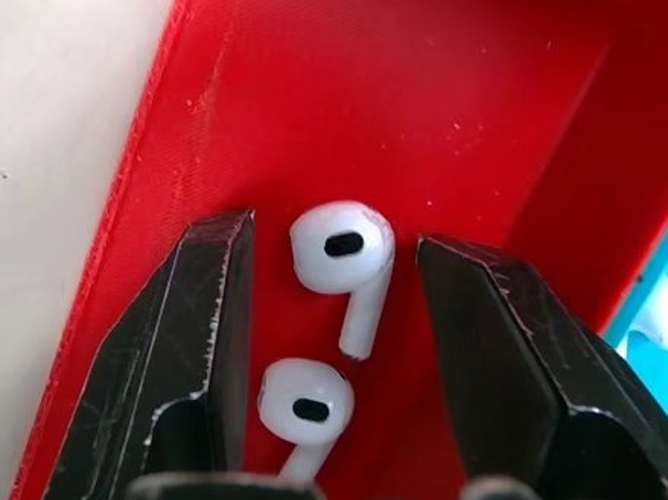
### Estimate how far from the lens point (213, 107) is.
3.8 inches.

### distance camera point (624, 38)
3.9 inches.

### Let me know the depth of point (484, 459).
3.1 inches.

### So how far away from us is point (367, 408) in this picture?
4.6 inches.

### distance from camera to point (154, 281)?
3.1 inches.

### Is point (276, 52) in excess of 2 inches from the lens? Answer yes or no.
Yes.

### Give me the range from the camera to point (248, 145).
3.9 inches.

